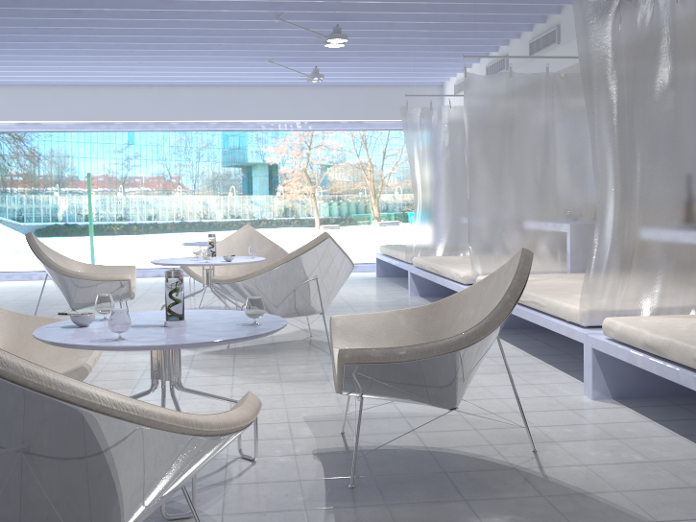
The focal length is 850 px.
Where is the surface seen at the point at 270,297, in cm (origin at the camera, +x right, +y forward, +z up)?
(-48, 528, -23)

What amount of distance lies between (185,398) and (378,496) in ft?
5.43

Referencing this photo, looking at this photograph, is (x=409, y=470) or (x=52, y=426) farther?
(x=409, y=470)

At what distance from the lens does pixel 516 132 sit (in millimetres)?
6180

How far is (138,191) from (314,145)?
2682 mm

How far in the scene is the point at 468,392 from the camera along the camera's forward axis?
13.7ft

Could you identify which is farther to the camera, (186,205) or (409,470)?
(186,205)

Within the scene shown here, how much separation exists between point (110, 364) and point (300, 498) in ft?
8.70

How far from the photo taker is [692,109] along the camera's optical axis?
13.1 feet

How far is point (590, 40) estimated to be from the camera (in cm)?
393

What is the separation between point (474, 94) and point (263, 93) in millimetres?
5252

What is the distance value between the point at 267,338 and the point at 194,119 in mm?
5561

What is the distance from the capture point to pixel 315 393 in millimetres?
4189

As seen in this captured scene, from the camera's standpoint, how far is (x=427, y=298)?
8.15 m

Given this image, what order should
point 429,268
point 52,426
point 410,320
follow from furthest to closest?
point 429,268 > point 410,320 > point 52,426

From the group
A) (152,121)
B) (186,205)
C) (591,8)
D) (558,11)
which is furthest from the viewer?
(186,205)

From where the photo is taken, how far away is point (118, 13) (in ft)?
22.5

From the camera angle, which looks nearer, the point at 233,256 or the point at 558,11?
the point at 233,256

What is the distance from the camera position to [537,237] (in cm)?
624

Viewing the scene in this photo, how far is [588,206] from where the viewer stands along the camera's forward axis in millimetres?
6244

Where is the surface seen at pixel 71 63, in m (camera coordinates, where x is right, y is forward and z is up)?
(-3.01, 9.19, 2.15)

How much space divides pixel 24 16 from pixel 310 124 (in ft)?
15.8

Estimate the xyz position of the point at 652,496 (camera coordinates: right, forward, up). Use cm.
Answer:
(95, 269, -74)
